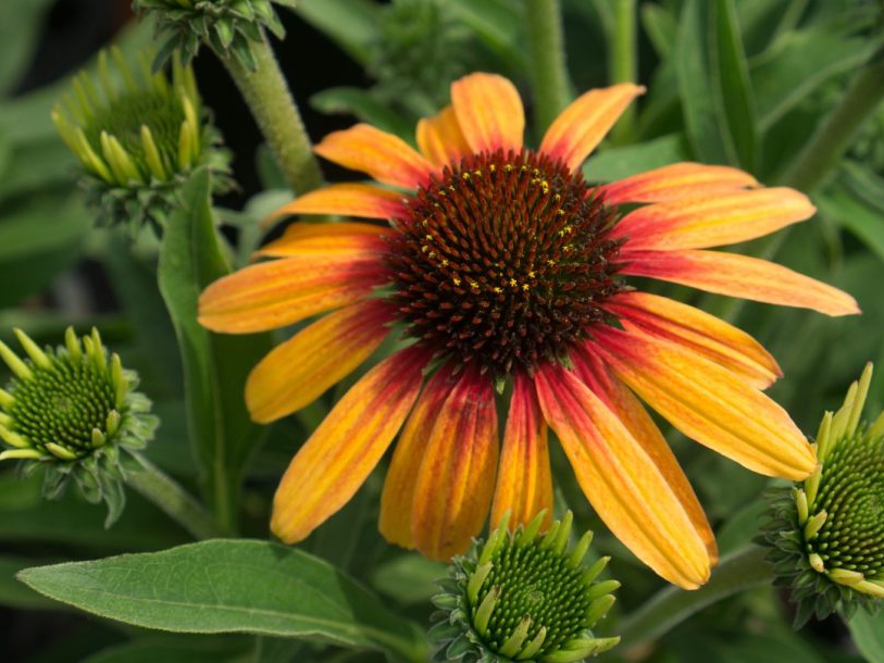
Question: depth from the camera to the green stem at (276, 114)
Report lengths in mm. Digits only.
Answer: 222

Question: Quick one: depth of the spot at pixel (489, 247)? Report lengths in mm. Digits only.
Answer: 210

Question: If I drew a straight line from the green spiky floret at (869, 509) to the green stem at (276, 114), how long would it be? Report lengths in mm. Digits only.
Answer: 93

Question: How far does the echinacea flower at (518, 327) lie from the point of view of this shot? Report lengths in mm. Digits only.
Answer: 207

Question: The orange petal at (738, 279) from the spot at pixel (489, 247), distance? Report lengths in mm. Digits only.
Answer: 32

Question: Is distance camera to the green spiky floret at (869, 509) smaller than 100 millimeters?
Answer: no

